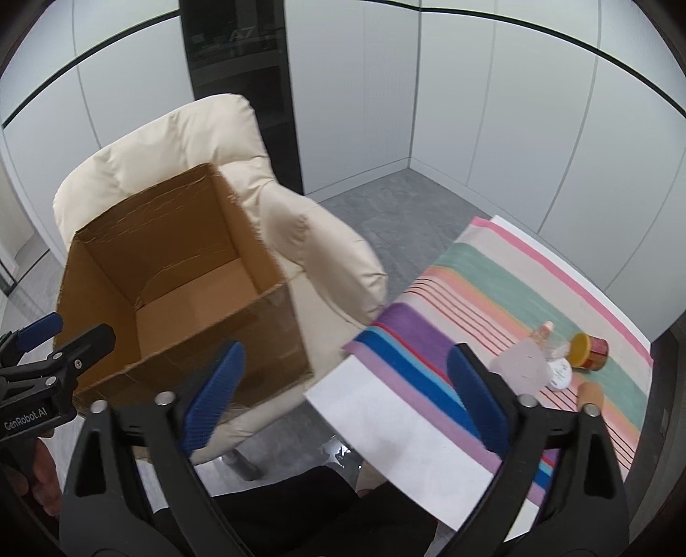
In camera coordinates, the spot at (407, 184) has a depth of 1.45 metres.
Straight-line distance, the spot at (311, 144) to the spot at (311, 120): 0.11 metres.
The distance from the camera to the spot at (537, 202) is 0.96 metres.
Checking the spot at (311, 144) against the spot at (156, 140), the one with less depth is the spot at (156, 140).
Of the spot at (311, 120) and the spot at (561, 267), the more distant from the viewpoint is the spot at (311, 120).
The spot at (490, 135) sits 1.00 metres from the camera.
